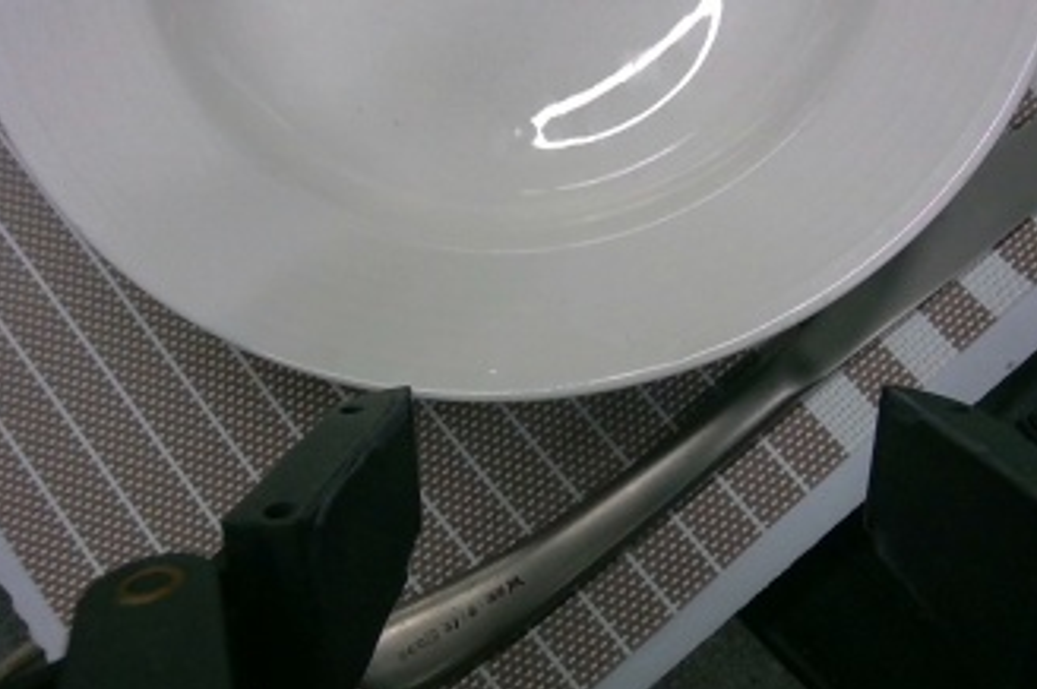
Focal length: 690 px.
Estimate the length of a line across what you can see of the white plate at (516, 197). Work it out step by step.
Actual span ≈ 15.9 cm
Edges: (52, 199), (946, 199)
Span in pixels = 946 - 52 = 894 px
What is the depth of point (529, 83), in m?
0.154
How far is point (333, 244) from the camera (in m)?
0.127
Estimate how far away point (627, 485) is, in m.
0.146
